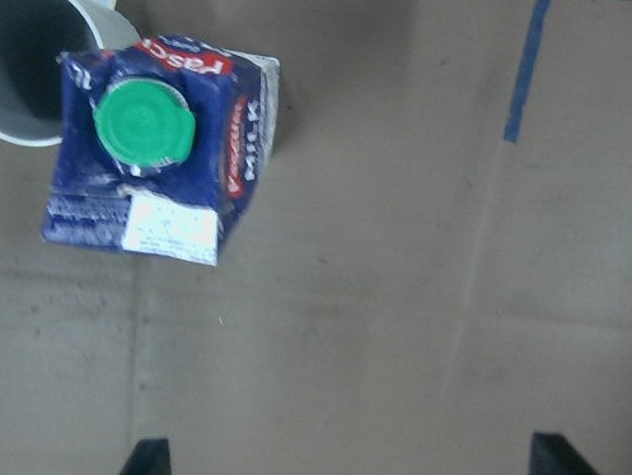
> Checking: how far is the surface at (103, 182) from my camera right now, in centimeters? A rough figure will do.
19 centimeters, roughly.
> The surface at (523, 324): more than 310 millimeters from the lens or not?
yes
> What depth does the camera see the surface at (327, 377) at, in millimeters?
I'd estimate 463 millimeters.
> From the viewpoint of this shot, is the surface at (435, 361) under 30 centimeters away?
no
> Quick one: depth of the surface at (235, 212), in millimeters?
Estimated at 212 millimeters.
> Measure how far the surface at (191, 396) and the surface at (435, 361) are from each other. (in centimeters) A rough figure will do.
My estimate is 19 centimeters.
